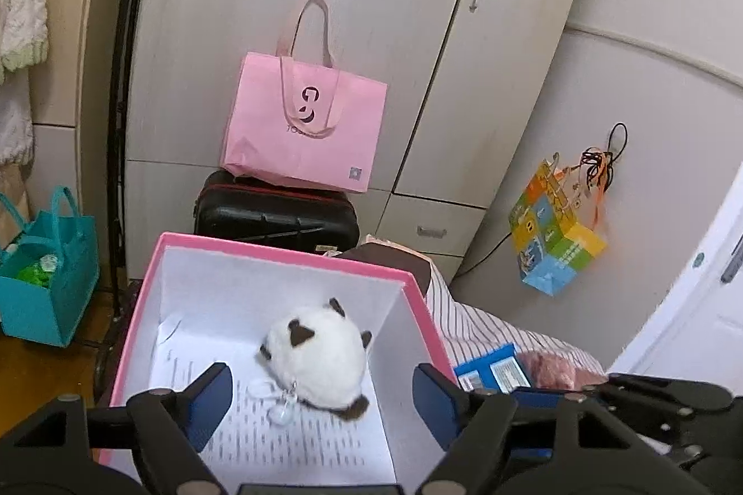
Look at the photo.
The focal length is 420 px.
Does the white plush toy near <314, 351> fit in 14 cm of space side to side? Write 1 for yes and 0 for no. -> 1
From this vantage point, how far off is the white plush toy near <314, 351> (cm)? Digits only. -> 31.0
